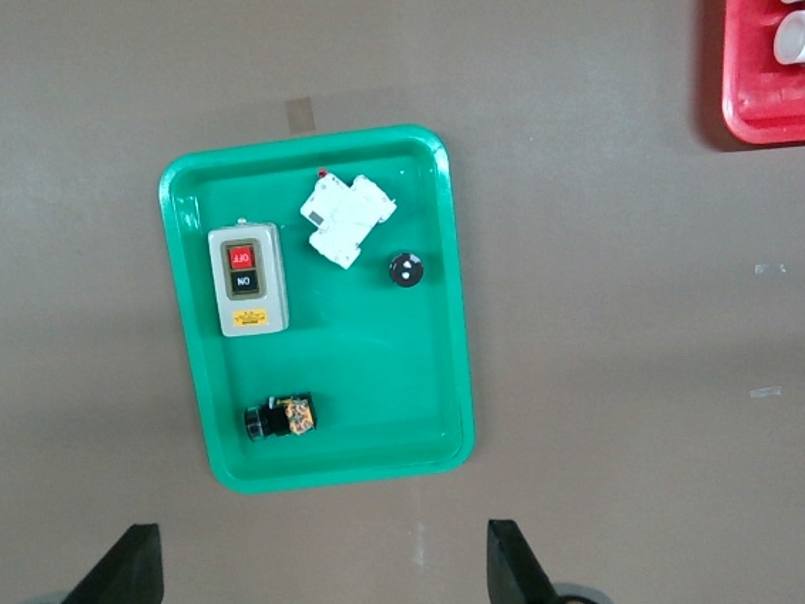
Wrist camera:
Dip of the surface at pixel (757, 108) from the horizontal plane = 2 deg
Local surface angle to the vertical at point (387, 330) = 89 deg
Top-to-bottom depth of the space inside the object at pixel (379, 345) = 1.2 inches
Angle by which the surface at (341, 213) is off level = 3 deg
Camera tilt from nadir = 10 deg
